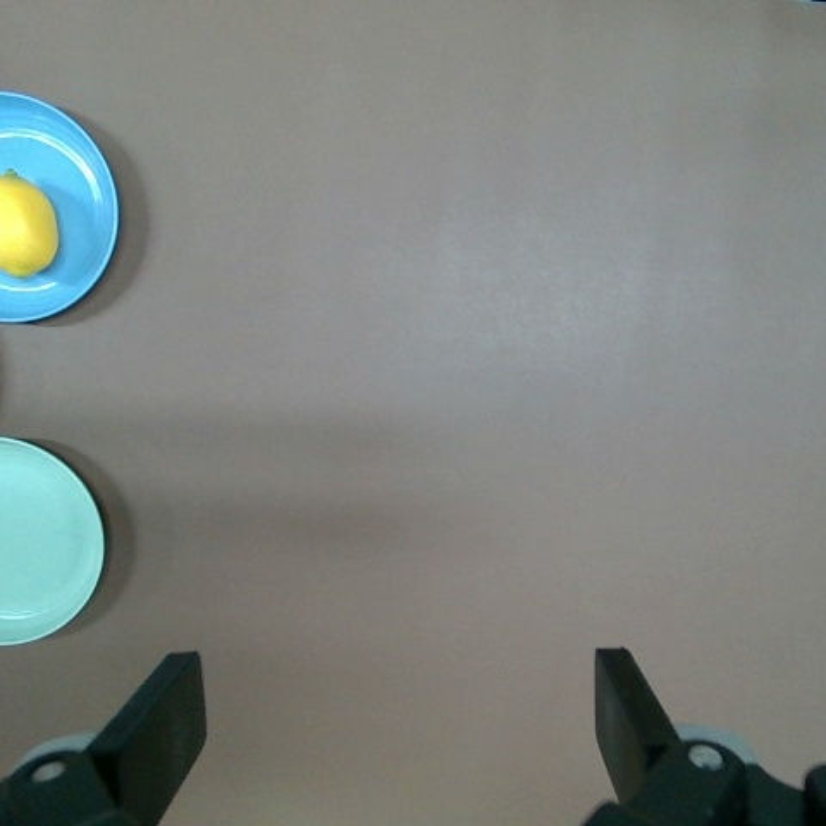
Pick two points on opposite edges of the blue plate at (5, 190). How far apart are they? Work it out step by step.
Physical size ≈ 20.1 cm
Edges: (5, 92), (5, 322)
Size in pixels = 322 − 92 = 230 px
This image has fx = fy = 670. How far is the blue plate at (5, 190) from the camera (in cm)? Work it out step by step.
Distance from the camera = focal length × physical size / size in pixels = 670 × 20.1 / 230 = 58.6 cm
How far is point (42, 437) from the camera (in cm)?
63.0
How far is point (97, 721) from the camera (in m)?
0.66
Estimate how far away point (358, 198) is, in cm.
61.4
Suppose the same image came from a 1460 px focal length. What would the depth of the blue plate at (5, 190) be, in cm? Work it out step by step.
Distance from the camera = focal length × physical size / size in pixels = 1460 × 20.1 / 230 = 127.6 cm
